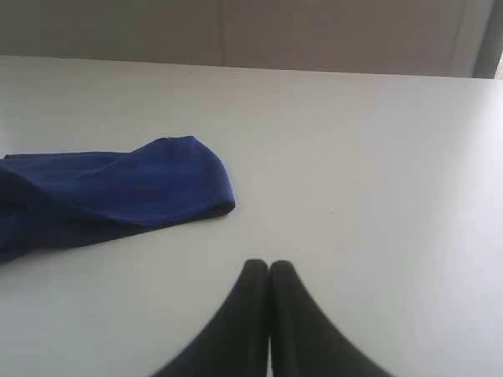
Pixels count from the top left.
Aligning the TCP with the towel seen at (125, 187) requires a shift to the left.
Only counting the approach direction, the towel is forward of the fingertip plane by 27 cm.
